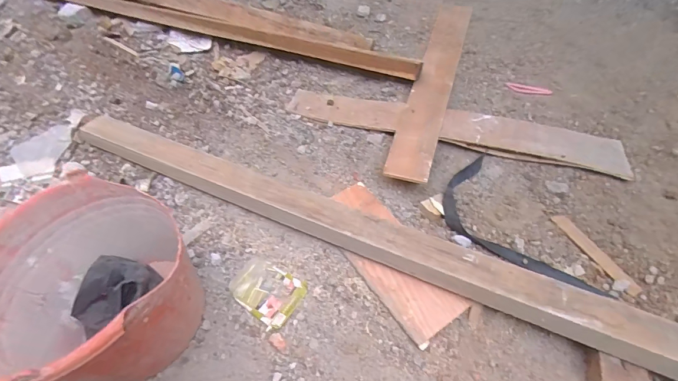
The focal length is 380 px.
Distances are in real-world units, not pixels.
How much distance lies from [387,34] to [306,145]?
19.01 inches

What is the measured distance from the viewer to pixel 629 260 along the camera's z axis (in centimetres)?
63.1

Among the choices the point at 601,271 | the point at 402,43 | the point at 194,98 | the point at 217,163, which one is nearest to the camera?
the point at 601,271

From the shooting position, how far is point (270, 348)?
1.853 ft

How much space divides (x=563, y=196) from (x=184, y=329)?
2.239 feet

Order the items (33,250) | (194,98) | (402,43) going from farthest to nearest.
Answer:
(402,43), (194,98), (33,250)

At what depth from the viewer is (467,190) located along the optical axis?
0.731 metres

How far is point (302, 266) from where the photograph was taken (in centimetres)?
64.1

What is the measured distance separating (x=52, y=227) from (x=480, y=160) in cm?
73.7

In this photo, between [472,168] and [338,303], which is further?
[472,168]

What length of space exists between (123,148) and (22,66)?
1.918 ft

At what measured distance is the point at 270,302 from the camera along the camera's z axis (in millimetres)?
607

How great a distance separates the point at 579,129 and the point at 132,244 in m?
0.899

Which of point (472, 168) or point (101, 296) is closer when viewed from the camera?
point (101, 296)

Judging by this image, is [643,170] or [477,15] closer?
[643,170]

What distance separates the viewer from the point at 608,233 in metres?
0.668

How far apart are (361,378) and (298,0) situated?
1083mm

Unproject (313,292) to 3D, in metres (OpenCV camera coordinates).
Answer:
(-0.041, 0.163, 0.616)

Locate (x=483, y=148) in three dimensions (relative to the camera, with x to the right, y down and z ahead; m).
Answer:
(0.292, -0.084, 0.775)

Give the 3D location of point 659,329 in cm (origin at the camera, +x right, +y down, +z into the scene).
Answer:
(40.7, 17.6, 48.8)

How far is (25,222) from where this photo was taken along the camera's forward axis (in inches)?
20.63

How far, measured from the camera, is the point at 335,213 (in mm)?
645

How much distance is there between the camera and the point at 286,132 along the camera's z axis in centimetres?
83.7
